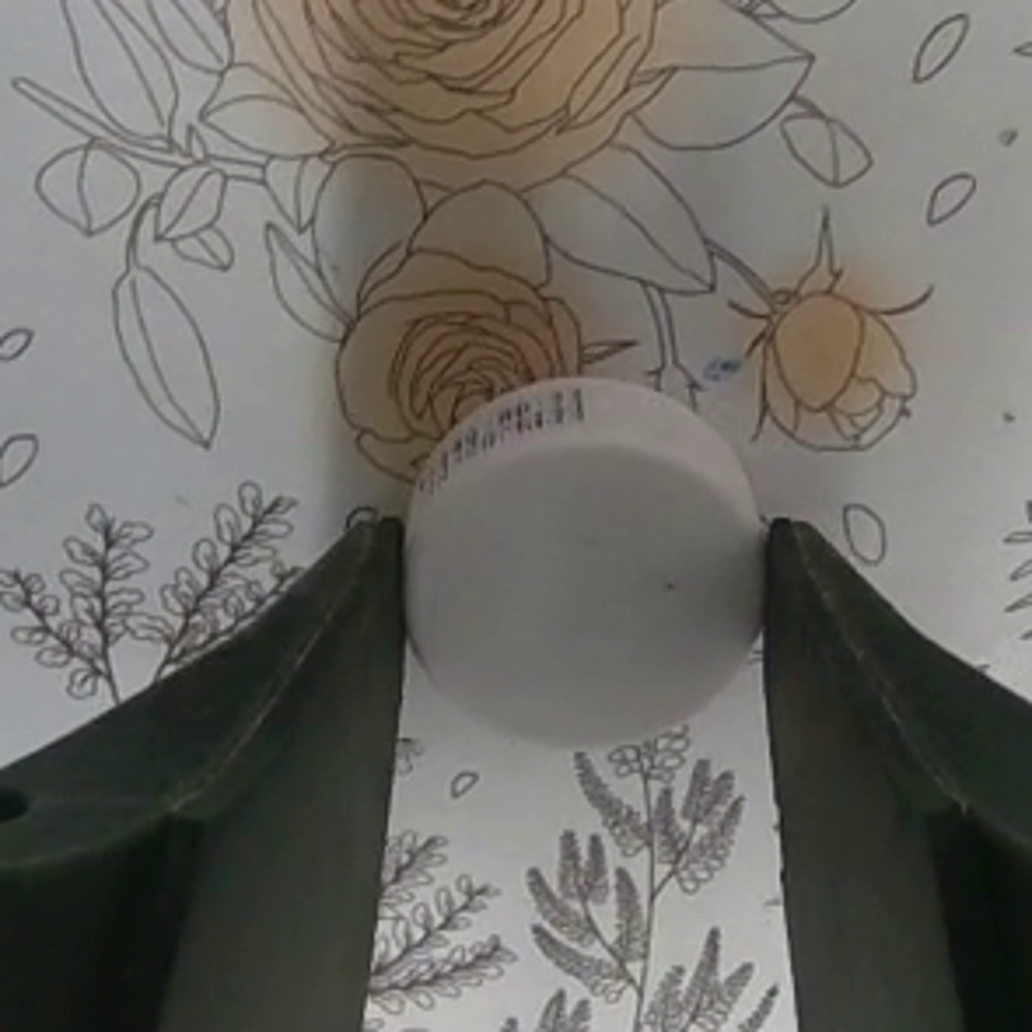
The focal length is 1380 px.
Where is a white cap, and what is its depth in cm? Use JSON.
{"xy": [585, 526], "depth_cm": 13.9}
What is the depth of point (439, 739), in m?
0.107
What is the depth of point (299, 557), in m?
0.152
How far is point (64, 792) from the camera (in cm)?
7.7
